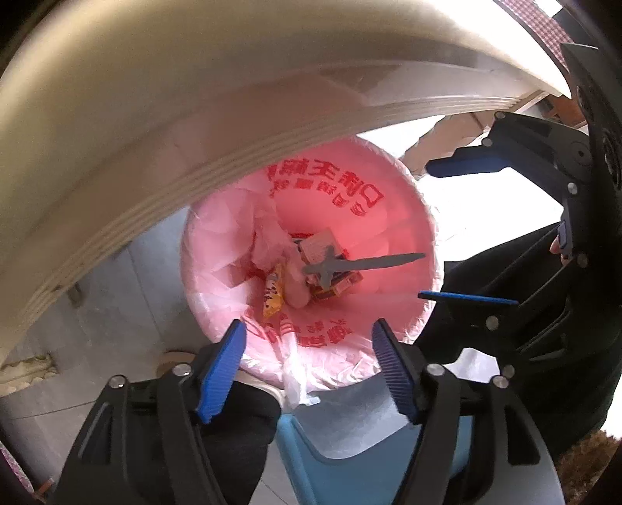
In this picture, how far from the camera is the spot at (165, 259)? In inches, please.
I'd estimate 17.2 inches.
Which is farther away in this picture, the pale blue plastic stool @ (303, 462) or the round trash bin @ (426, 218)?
The pale blue plastic stool is further.
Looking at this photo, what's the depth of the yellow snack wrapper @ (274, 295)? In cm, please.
The yellow snack wrapper @ (274, 295) sits about 32.3 centimeters away.
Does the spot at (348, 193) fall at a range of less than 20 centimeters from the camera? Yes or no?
No.
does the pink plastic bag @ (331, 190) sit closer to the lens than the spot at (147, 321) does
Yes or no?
Yes.
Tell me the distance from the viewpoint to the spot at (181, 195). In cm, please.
The spot at (181, 195) sits about 10.5 centimeters away.
